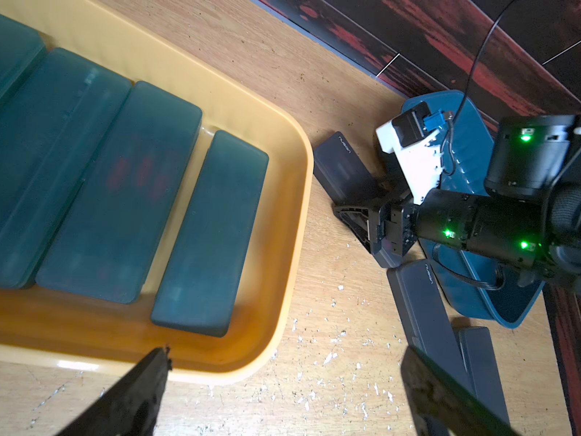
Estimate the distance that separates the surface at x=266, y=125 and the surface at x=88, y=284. ~8.6 inches
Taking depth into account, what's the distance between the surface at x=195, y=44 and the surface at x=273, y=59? Roughly 4.7 inches in a straight line.
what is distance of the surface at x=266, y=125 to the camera Roughly 11.0 inches.
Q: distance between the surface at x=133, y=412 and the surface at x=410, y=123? Roughly 11.4 inches.
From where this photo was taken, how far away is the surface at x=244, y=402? It's about 9.5 inches away.
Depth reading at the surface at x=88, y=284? About 7.2 inches from the camera.
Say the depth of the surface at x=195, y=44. I'd estimate 12.9 inches.
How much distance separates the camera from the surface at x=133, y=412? Approximately 2.9 inches.
